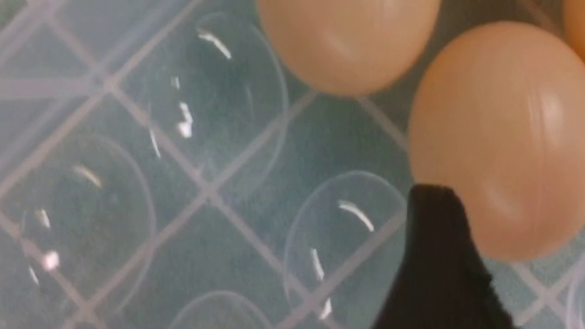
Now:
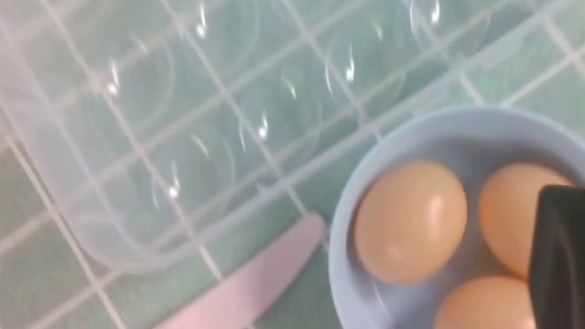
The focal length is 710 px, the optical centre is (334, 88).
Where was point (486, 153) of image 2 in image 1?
out of view
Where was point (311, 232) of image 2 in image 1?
out of view
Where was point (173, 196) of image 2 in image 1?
out of view
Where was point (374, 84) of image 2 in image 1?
out of view
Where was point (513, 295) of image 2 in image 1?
out of view
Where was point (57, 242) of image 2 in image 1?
out of view
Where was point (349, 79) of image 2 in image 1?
out of view
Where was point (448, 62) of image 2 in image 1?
out of view
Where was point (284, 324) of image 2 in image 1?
out of view
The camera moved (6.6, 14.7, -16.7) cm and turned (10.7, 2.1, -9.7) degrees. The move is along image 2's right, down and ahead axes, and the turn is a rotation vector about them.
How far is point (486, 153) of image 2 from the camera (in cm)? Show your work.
Same point in image 1: out of view, so can't triangulate
Depth by eye ≈ 31.2 cm
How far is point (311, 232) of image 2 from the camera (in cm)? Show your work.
Same point in image 1: out of view, so can't triangulate
Depth by eye ≈ 32.3 cm
